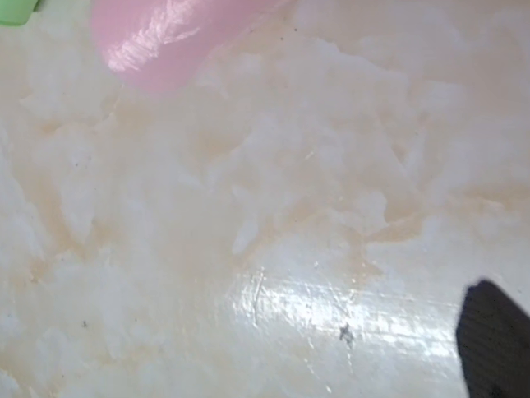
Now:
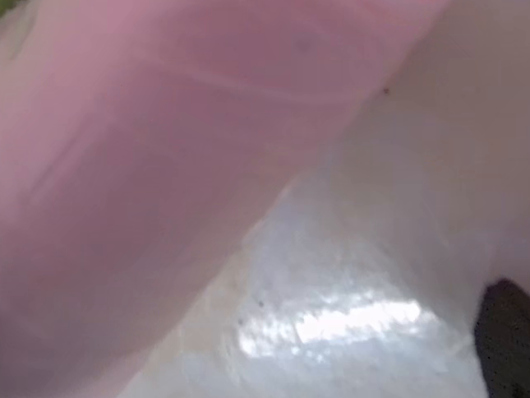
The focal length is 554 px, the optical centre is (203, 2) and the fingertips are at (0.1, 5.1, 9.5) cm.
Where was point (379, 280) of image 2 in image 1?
[361, 22]
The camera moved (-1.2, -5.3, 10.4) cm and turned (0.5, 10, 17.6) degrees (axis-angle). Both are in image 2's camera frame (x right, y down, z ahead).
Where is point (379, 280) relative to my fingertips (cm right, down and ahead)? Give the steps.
Same point in image 1: (361, 22)
Lens distortion: small
With the camera's turn undone = (361, 22) rotated by (-0.5, -10, -17.6) degrees = (261, -7)
Parallax in y = -7 - 280 = -287 px
Pixels from centre = -7 - 2 = -9 px
Depth = (focal length * move down - pixels from centre * move ahead) / parallax = (554 * (-5.3) - (-9) * 10.4) / (-287) = (-2936.2 - (-93.6)) / (-287) = -2842.6 / (-287) = 9.9 cm
Right of the camera: about 3.2 cm
Down from the camera: about 4.6 cm
Offset = (right, down, depth) - fingertips = (3.2, 4.6, 9.9) - (0.1, 5.1, 9.5) = (3.1, -0.5, 0.4) cm
Would closing now pinch that exact spot? maybe
